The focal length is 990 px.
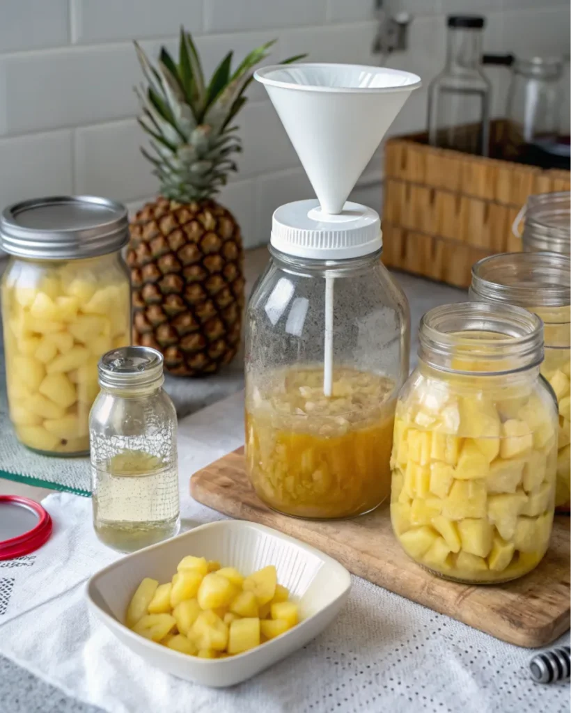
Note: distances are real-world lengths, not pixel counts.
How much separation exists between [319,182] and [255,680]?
44 centimetres

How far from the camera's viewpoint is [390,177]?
1690 millimetres

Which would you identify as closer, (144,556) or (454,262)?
(144,556)

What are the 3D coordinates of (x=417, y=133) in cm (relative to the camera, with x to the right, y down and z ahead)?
(23, -39, 174)

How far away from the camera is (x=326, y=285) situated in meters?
0.92

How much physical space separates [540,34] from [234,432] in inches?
63.2

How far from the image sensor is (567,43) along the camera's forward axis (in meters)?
2.46

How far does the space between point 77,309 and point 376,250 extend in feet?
1.16

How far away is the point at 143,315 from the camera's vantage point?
1.31 m

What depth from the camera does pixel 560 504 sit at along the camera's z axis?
0.98m

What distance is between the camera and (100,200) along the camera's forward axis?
3.87ft

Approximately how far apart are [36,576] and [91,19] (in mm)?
889

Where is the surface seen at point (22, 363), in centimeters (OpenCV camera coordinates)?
(-29, 1, 109)

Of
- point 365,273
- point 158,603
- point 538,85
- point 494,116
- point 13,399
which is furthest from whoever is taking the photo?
point 494,116

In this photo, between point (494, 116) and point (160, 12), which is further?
point (494, 116)

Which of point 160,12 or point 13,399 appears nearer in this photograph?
point 13,399

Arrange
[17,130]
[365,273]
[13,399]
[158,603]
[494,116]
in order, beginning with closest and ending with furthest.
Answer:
[158,603] → [365,273] → [13,399] → [17,130] → [494,116]

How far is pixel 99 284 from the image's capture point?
1098 mm

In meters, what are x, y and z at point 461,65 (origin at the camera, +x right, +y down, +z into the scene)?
(0.31, -0.51, 1.73)

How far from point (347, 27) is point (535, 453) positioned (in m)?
1.25

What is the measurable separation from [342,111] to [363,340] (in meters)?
0.22

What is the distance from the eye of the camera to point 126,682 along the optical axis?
762mm

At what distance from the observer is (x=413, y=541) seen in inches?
34.3
